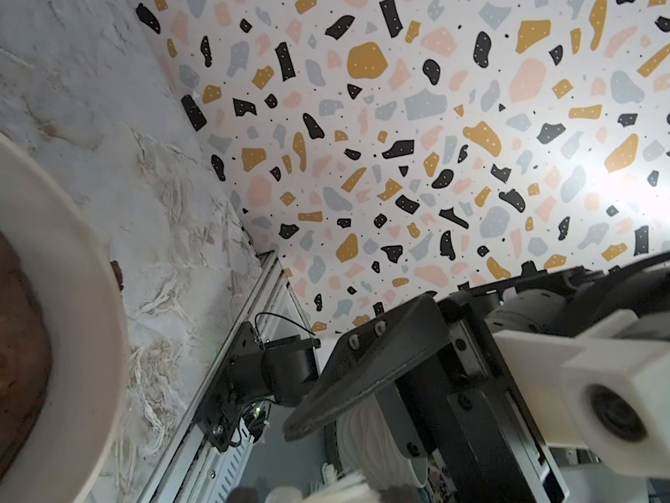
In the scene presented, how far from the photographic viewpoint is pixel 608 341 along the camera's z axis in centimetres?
14.7

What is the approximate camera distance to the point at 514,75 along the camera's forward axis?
0.68 meters

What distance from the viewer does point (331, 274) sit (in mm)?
852

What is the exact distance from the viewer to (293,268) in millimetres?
855

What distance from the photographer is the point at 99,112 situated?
498 mm

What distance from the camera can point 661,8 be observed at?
626 mm

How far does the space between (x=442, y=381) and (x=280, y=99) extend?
623mm

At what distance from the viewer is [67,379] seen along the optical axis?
0.24 metres

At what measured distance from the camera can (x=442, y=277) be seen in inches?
32.73

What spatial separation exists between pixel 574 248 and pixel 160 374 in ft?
2.43

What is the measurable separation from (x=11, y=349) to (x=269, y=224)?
60.2 cm

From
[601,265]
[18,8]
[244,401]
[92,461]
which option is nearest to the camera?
[92,461]

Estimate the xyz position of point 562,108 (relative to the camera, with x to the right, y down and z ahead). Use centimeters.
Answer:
(37.0, -21.5, 69.0)

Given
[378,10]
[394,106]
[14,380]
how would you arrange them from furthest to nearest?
[394,106], [378,10], [14,380]

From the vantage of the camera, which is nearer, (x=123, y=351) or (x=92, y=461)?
(x=92, y=461)

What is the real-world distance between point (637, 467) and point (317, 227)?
70.4 cm

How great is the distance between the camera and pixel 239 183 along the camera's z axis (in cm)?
78.9

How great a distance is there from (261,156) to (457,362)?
0.64m

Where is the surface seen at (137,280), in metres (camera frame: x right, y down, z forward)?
(-0.236, 0.034, 0.481)

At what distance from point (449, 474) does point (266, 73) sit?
0.66m

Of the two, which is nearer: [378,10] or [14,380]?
[14,380]

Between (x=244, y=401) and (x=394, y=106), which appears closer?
(x=244, y=401)

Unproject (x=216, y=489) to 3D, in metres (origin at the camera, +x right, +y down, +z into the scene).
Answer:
(-0.153, 0.289, 0.510)
